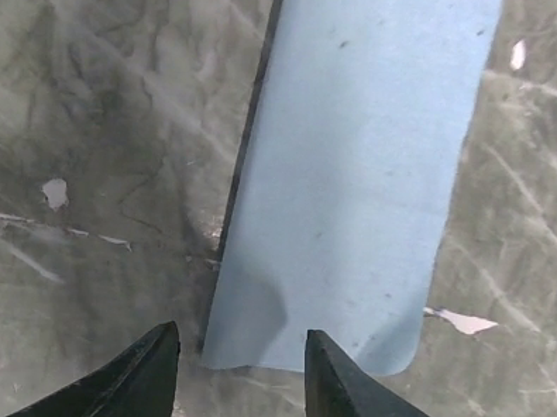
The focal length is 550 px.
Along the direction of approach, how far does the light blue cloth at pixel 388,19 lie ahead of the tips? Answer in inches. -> 2.8 inches.
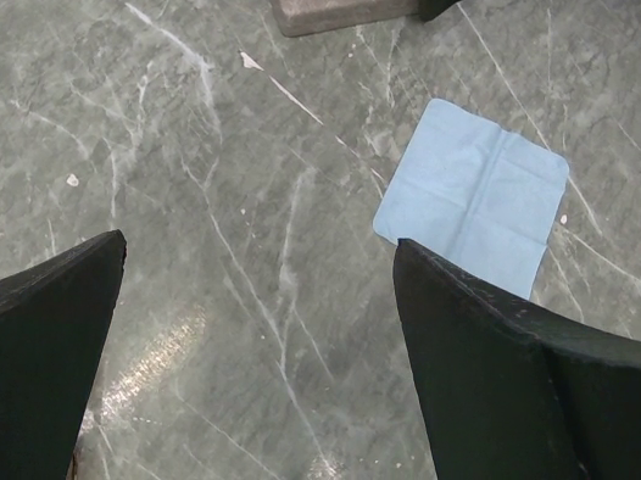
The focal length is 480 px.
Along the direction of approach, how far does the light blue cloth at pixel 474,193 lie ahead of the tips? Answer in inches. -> 6.6 inches.
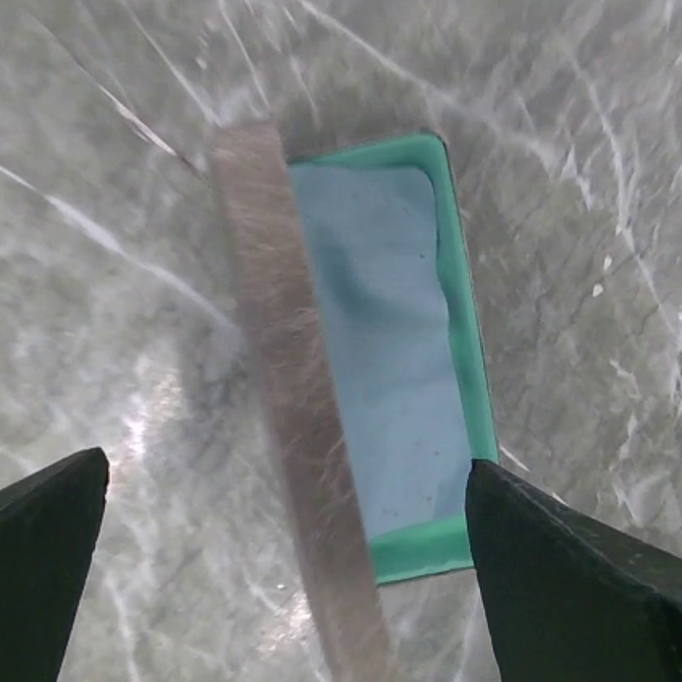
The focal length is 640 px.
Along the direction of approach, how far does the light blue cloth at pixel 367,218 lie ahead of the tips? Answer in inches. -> 4.5 inches.
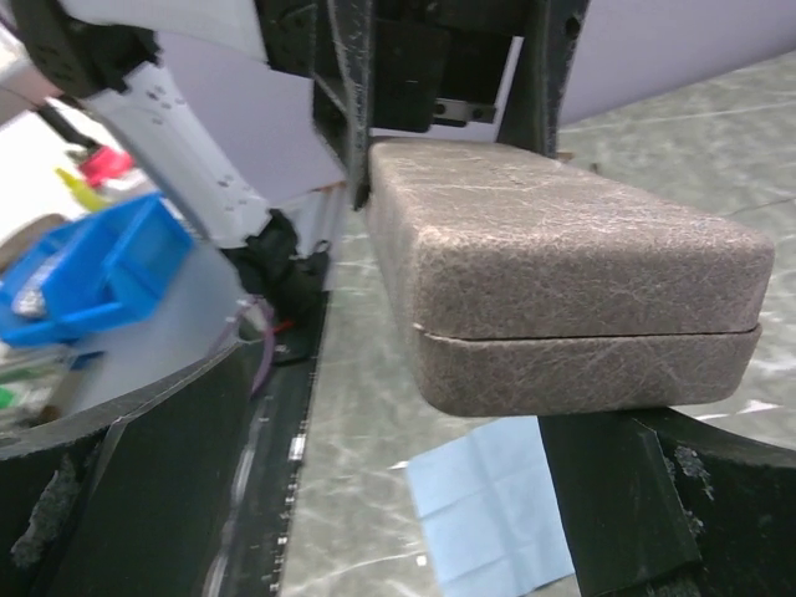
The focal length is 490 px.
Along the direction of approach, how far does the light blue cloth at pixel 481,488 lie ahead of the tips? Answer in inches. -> 2.4 inches.
